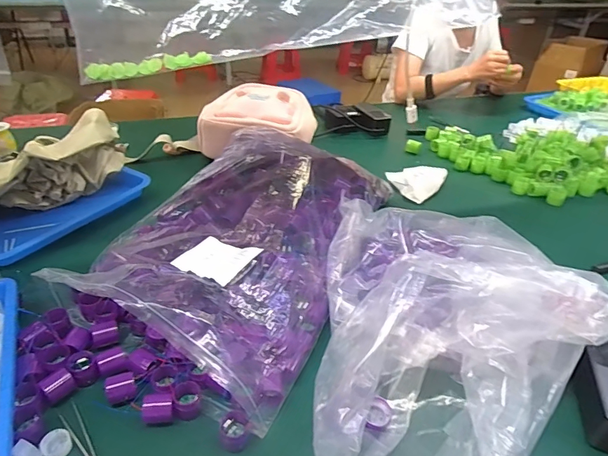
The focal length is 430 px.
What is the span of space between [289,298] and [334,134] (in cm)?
69.6

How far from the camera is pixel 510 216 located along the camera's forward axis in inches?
34.60

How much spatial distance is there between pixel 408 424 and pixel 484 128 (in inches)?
44.40

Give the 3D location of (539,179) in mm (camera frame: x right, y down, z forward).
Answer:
(491, -101, 932)

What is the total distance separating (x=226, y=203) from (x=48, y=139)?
1.382ft

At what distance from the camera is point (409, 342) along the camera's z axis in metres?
0.487

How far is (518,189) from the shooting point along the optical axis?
0.931m

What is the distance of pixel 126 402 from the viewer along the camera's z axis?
0.448 metres

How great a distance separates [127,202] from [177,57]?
466mm

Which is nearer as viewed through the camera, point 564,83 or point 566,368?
point 566,368

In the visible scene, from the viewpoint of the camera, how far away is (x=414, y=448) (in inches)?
17.12

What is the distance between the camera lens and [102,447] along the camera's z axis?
0.423 meters

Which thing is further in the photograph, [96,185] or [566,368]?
[96,185]

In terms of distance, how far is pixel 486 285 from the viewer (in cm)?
43.1

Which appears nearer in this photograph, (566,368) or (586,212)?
(566,368)

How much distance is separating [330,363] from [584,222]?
0.697 meters

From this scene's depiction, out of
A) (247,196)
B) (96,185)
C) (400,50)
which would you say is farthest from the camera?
(400,50)

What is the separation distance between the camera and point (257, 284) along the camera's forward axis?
1.696 ft

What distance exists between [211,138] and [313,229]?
0.429 m

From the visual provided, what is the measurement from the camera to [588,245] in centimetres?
82.6

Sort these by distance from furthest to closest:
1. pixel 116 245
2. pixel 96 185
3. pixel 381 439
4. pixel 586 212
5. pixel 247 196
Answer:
1. pixel 586 212
2. pixel 96 185
3. pixel 247 196
4. pixel 116 245
5. pixel 381 439

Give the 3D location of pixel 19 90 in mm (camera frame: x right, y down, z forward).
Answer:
(-1541, -746, 2214)

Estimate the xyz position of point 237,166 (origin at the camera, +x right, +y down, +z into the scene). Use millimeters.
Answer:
(-112, -102, 707)
